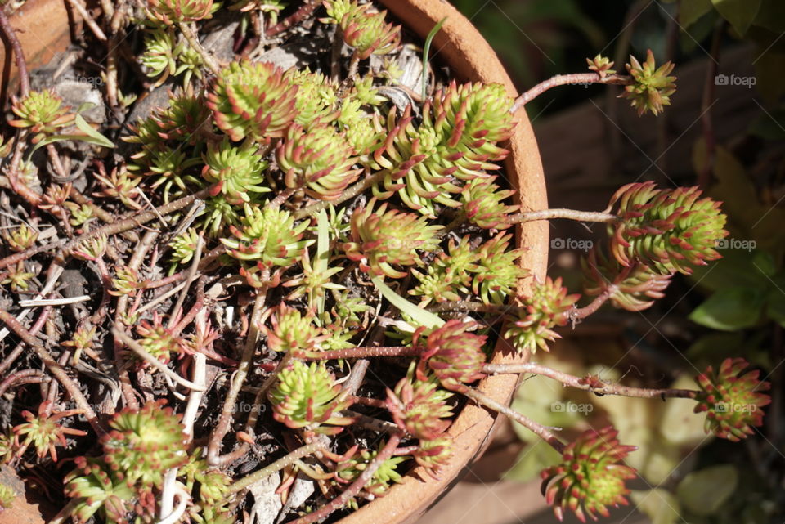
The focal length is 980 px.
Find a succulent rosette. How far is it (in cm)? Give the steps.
Position in the image: (665, 227)
Edges: (610, 224), (726, 235)
Size in pixels = √((726 - 610)² + (235 - 224)²) = 117 px
Real size ≈ 3.5 cm
Distance = focal length × real size / size in pixels = 980 × 3.5 / 117 = 29.3 cm
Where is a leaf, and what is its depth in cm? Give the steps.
Position in the image: (407, 306)
Edges: (370, 280), (440, 326)
Size in pixels = √((440 - 370)² + (326 - 280)²) = 84 px
Real size ≈ 2.5 cm
Distance = focal length × real size / size in pixels = 980 × 2.5 / 84 = 29.2 cm
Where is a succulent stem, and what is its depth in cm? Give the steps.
Position in the image: (585, 382)
Edges: (484, 365), (693, 396)
Size in pixels = √((693 - 484)² + (396 - 365)²) = 211 px
Real size ≈ 6.4 cm
Distance = focal length × real size / size in pixels = 980 × 6.4 / 211 = 29.7 cm
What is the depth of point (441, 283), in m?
0.301
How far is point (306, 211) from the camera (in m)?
0.303
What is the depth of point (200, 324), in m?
0.297
